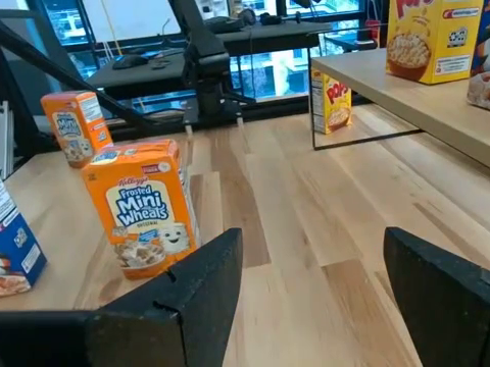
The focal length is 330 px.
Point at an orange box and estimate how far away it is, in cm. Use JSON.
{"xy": [71, 107], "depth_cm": 51.4}
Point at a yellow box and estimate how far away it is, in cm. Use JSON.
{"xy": [331, 96], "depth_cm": 57.8}
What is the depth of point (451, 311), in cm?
6.9
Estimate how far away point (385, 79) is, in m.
0.328
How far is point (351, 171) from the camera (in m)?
0.480
